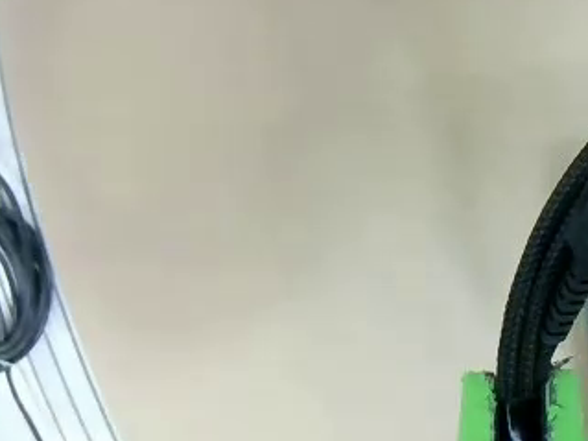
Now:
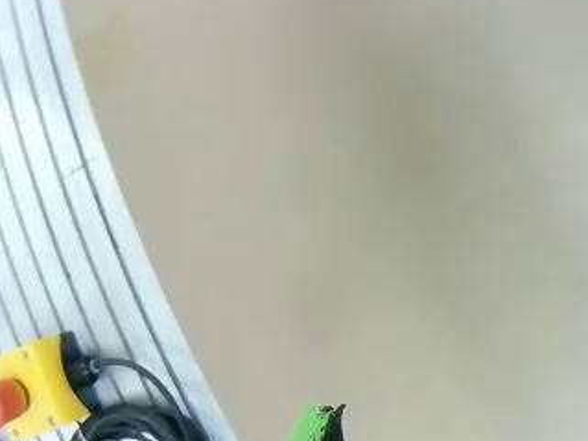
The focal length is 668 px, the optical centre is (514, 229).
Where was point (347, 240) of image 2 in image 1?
[193, 113]
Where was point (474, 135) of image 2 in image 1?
[342, 40]
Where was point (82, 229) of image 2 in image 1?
out of view
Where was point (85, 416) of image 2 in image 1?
out of view
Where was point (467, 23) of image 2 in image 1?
out of view
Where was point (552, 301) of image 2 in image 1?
[375, 223]
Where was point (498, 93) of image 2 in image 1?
[378, 3]
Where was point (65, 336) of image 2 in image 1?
out of view
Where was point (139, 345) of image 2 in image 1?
out of view
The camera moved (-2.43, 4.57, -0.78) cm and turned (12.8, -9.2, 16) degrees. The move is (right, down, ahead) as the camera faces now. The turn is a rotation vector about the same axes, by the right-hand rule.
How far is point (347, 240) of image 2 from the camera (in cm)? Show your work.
Same point in image 1: (193, 113)
Lens distortion: too large to triangulate
Estimated depth: about 33.4 cm
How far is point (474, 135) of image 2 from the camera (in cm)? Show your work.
Same point in image 1: (342, 40)
Lens distortion: too large to triangulate
Estimated depth: about 33.2 cm
